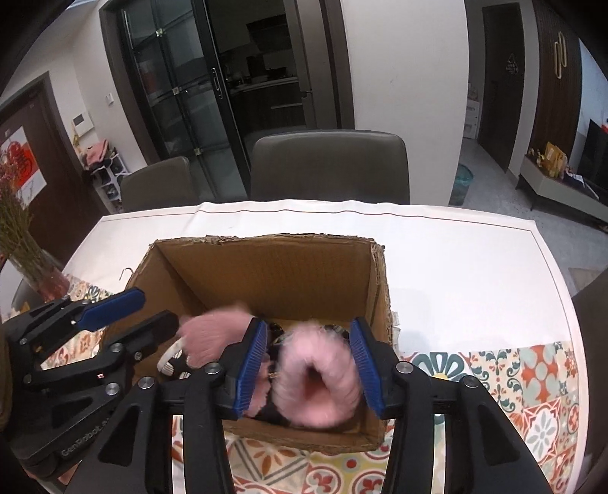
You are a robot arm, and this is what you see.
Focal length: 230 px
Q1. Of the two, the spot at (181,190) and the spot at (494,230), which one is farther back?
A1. the spot at (181,190)

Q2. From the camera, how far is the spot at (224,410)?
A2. 6.2 cm

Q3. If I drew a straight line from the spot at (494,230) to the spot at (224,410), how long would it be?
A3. 50.4 cm

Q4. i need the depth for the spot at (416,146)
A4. 103.1 cm

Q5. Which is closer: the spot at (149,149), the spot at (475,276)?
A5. the spot at (475,276)

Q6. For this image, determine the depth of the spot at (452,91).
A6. 73.2 cm

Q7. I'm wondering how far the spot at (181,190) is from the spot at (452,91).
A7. 122.0 cm

